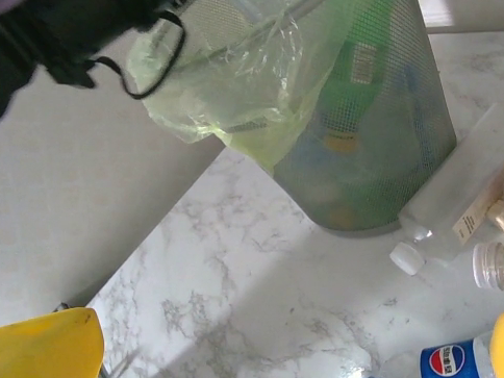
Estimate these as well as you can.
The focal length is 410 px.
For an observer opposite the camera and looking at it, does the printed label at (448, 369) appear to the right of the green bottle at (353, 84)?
no
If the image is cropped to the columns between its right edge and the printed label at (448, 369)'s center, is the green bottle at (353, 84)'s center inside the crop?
no
